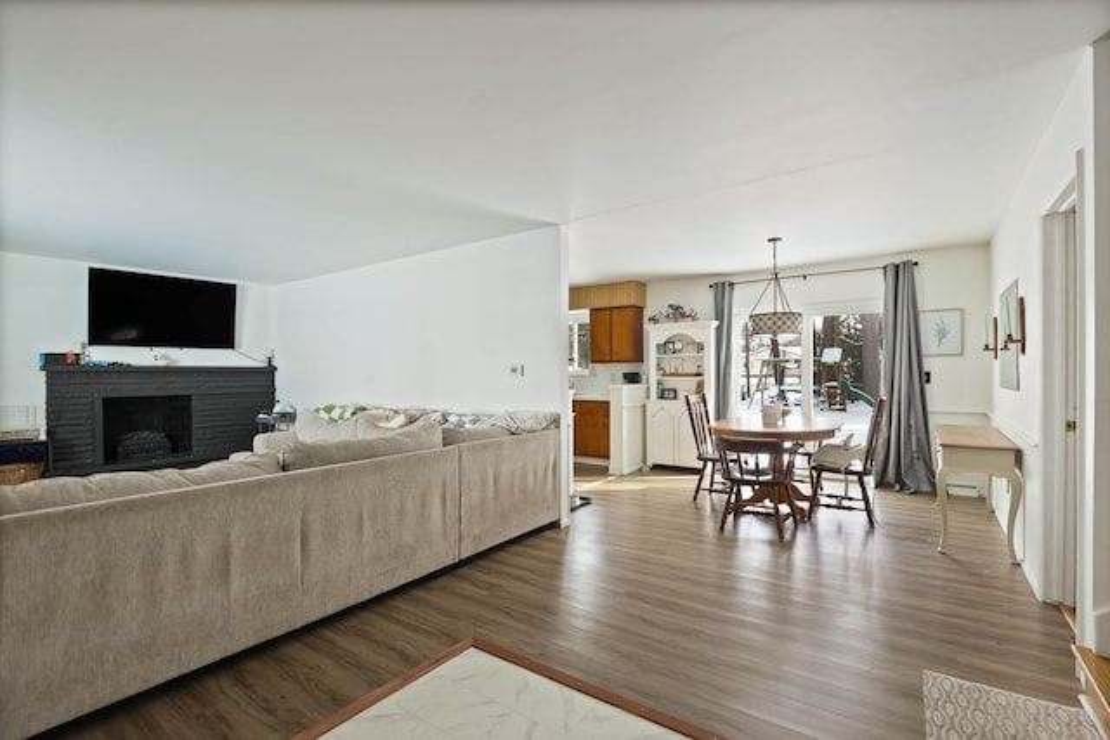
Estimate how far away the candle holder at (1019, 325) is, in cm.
328.9
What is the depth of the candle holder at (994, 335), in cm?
444.3
